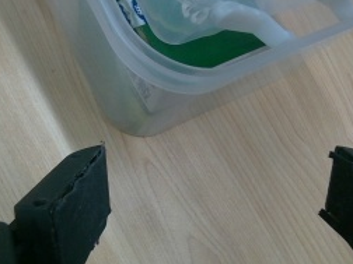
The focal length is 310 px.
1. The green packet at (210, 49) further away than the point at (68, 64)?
no
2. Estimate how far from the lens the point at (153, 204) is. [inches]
7.9
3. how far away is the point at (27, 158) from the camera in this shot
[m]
0.186
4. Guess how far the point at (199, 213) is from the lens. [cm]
20.9
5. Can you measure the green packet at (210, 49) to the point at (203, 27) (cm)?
1.1
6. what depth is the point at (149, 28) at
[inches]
5.8
